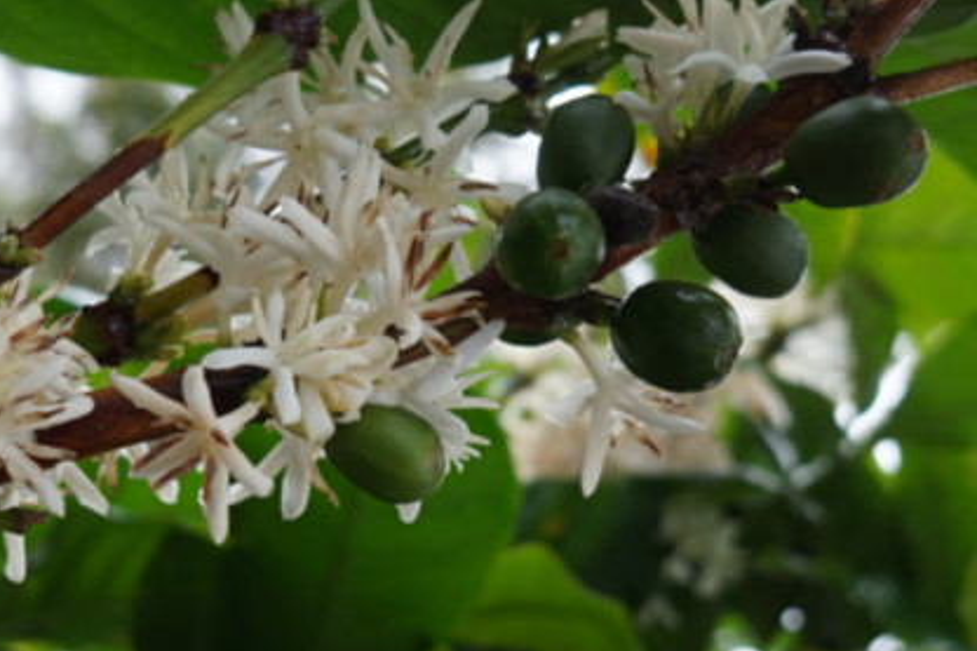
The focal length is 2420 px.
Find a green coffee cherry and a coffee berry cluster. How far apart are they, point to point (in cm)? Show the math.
Green coffee cherry: pixel (856, 153), depth ≈ 25.2 cm
Coffee berry cluster: pixel (719, 233), depth ≈ 26.2 cm
Gap across the image ≈ 1.4 cm
Depth gap = 26.2 - 25.2 = 1.0 cm
Straight-line distance = √(gap across the image² + depth gap²) = √(1.4² + 1.0²) = 1.7 cm
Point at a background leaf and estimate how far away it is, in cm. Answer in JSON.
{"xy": [315, 595], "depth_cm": 42.7}
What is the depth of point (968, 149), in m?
0.348
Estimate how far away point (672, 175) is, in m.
0.264
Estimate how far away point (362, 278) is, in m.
0.259
